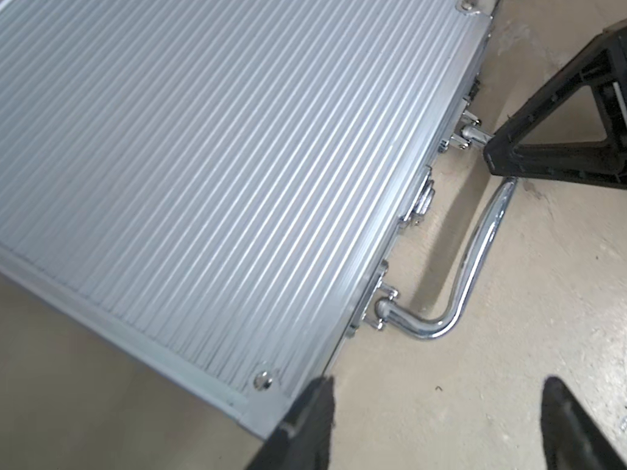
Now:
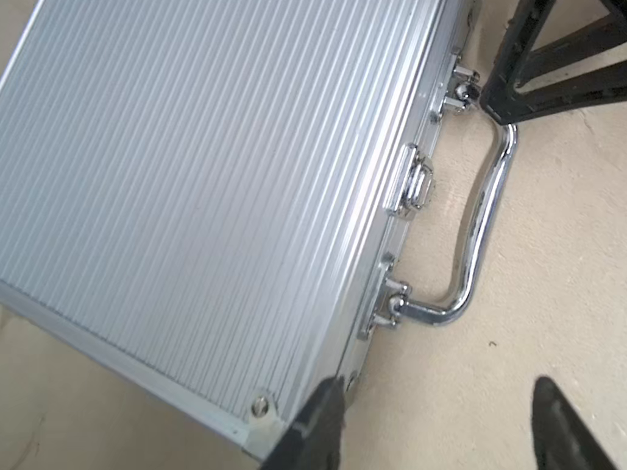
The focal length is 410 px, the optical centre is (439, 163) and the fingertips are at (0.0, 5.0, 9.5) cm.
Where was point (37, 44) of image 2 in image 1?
out of view
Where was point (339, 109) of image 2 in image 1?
[378, 118]
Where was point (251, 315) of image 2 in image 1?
[260, 291]
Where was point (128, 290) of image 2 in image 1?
[111, 249]
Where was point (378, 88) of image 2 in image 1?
[414, 110]
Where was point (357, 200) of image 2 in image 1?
[382, 204]
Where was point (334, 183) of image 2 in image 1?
[364, 183]
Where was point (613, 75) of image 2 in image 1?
[591, 162]
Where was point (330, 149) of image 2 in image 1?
[365, 152]
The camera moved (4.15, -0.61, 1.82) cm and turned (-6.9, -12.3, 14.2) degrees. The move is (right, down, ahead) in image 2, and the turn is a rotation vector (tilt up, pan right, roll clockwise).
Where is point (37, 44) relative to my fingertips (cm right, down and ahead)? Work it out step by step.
Match in image 1: out of view, so can't triangulate
Depth: about 19.8 cm
Right of the camera: about -19.5 cm
Down from the camera: about -5.4 cm
From the fingertips = (right, down, depth) - fingertips = (-19.5, -5.4, 19.8) - (0.0, 5.0, 9.5) = (-19.5, -10.4, 10.3) cm
Is that point where the fingertips would close? no
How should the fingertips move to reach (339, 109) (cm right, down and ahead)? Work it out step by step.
Match in image 1: (378, 118)
Lens distortion: small
Without the rotation = (378, 118) rotated by (6.9, 12.3, -14.2) degrees = (450, 74)
Shift in x = 450 - 339 = 111 px
Pixels from centre = 450 - 439 = 11 px
Depth = (focal length * move right - pixels from centre * move ahead) / shift = (410 * 4.15 - 11 * 1.82) / 111 = (1701.5 - 20.02) / 111 = 1681.48 / 111 = 15.1 cm
Right of the camera = (x - centre x) * depth / focal length = (339 - 439) * 15.1 / 410 = -3.7 cm
Down from the camera = (y - centre y) * depth / focal length = (109 - 163) * 15.1 / 410 = -2.0 cm
From the fingertips = (right, down, depth) - fingertips = (-3.7, -2.0, 15.1) - (0.0, 5.0, 9.5) = (-3.7, -7.0, 5.6) cm
Is that point where the fingertips would close? no
